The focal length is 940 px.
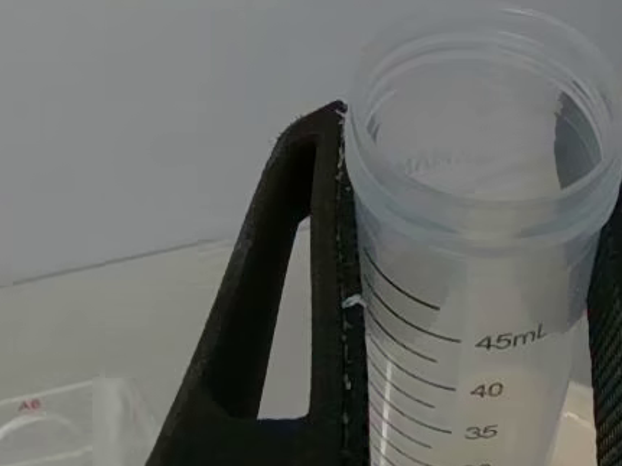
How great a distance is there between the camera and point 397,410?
0.17m

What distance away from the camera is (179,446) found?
0.365ft

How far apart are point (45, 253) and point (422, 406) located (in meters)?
0.25

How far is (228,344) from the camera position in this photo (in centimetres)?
12.7

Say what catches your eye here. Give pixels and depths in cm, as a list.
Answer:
- emptied test tube (478, 273): 14.2 cm

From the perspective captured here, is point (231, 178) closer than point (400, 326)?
No

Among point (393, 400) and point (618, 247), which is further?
point (393, 400)

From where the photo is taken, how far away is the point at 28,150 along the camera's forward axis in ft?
1.10

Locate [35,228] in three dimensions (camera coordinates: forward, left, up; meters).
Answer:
(0.370, 0.104, 0.002)

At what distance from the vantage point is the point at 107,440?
26.5 cm

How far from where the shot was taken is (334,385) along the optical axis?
0.12 metres

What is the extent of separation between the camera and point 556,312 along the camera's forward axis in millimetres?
151

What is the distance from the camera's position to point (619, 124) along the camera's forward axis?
14.4 cm

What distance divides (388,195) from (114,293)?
261 mm

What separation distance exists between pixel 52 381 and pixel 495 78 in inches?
9.97

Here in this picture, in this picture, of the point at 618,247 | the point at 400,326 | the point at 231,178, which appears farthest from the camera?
the point at 231,178

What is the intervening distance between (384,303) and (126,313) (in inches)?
9.42

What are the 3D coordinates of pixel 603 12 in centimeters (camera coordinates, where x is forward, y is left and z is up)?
(32.7, -10.6, 7.9)
